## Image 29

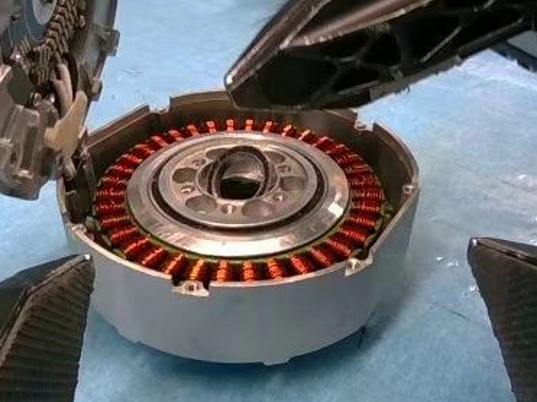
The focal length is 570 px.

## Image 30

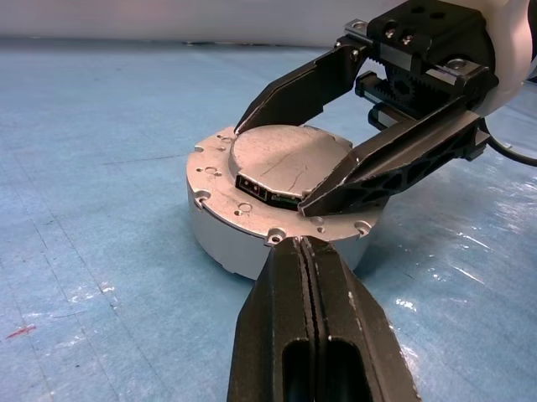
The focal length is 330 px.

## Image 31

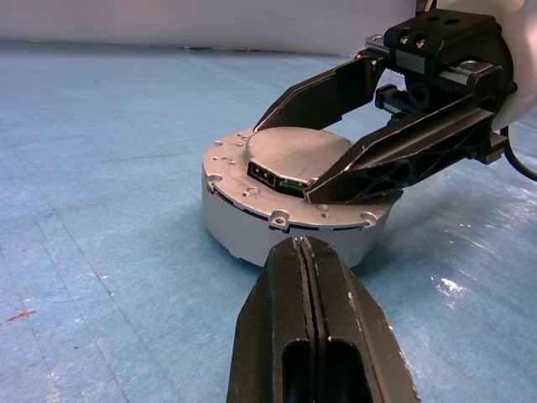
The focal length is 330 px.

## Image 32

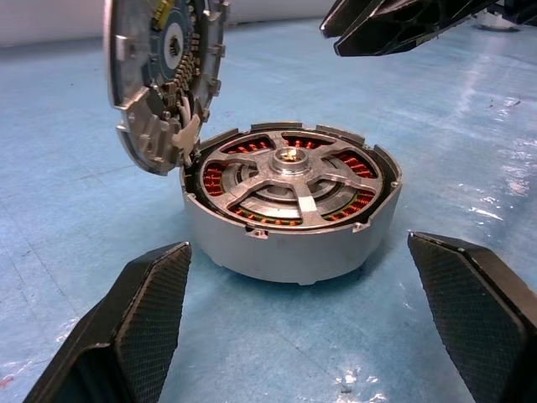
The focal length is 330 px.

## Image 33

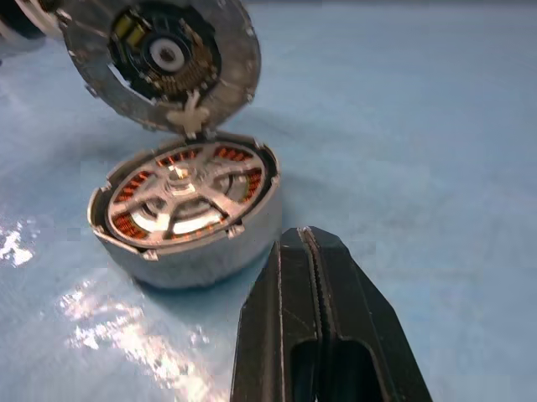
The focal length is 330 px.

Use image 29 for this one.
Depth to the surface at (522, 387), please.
The camera is 0.093 m from the surface at (522, 387).

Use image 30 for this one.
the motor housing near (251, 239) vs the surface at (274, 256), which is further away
That's the motor housing near (251, 239).

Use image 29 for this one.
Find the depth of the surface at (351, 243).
Somewhere near 0.134 m.

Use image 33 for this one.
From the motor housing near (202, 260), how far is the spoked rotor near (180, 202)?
About 0.036 m, straight-line.

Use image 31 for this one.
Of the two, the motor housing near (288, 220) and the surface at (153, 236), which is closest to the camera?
It's the motor housing near (288, 220).

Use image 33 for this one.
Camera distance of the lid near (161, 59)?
I'd estimate 0.175 m.

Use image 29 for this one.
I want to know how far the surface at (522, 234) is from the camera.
Estimated at 0.183 m.

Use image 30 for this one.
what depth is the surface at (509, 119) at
Maybe 0.420 m.

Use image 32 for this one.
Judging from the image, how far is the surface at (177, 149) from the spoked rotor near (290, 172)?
That's roughly 0.045 m.

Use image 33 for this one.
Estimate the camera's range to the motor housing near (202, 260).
0.143 m, roughly.

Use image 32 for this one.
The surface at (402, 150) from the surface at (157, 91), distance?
Close to 0.173 m.

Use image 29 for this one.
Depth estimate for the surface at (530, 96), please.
It's about 0.263 m away.

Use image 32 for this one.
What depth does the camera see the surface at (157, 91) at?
It's 0.104 m away.

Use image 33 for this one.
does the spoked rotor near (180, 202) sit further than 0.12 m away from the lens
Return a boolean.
True

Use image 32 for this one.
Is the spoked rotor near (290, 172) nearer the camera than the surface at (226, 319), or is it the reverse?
The surface at (226, 319), I think.

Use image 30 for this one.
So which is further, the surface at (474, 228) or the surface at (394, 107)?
My answer is the surface at (474, 228).

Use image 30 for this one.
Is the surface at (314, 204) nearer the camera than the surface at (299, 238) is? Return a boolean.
False

